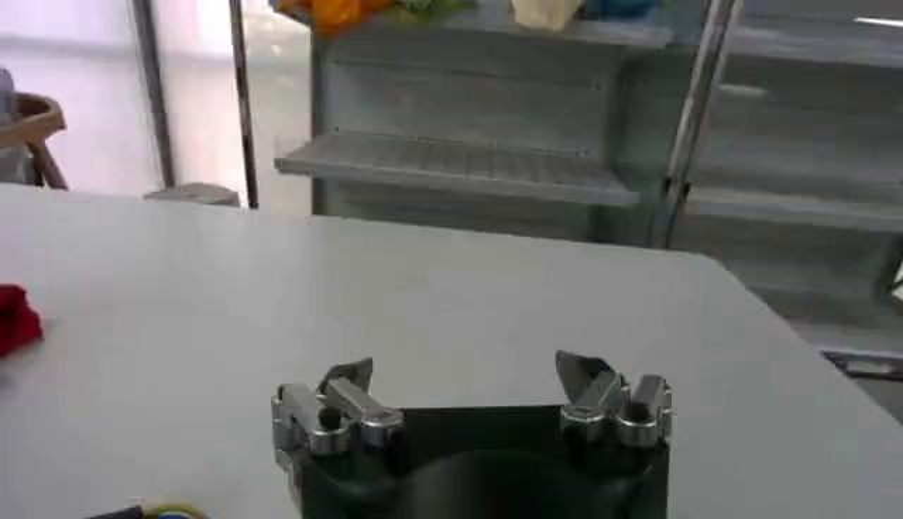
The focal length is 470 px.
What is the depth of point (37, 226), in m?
0.530
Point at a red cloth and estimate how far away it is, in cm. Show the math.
Location: (20, 322)
Opposite edges: (21, 288), (21, 347)
Apparent size = 347 - 288 = 59 px
Real size ~ 4.3 cm
Depth = focal length * real size / apparent size = 470 * 4.3 / 59 = 34.3 cm
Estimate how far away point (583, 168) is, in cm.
132.8
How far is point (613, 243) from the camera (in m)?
1.453
